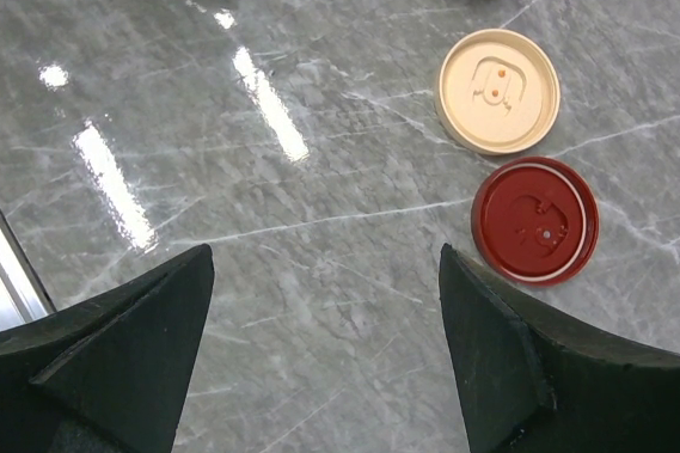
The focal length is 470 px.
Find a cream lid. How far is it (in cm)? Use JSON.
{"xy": [496, 97], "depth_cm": 44.3}
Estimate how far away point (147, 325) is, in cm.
10.0
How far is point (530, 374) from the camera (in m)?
0.08
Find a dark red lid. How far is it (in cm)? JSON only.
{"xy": [534, 208], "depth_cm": 43.8}
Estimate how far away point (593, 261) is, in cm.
44.6
